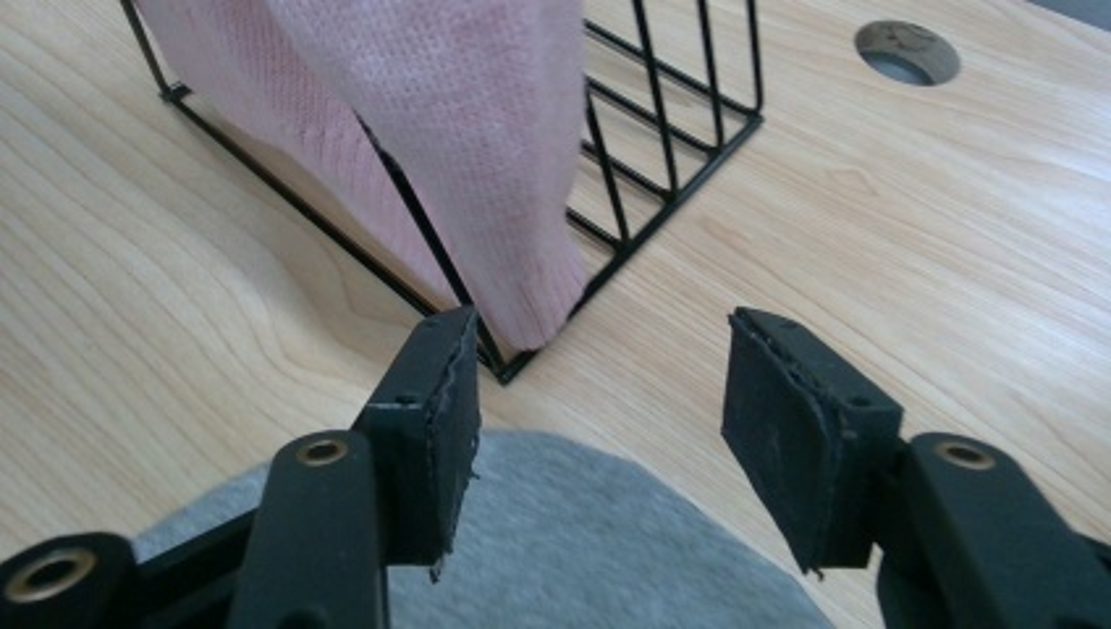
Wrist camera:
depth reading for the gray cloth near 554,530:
15 centimeters
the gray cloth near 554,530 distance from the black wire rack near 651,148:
15 centimeters
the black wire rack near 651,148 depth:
23 centimeters
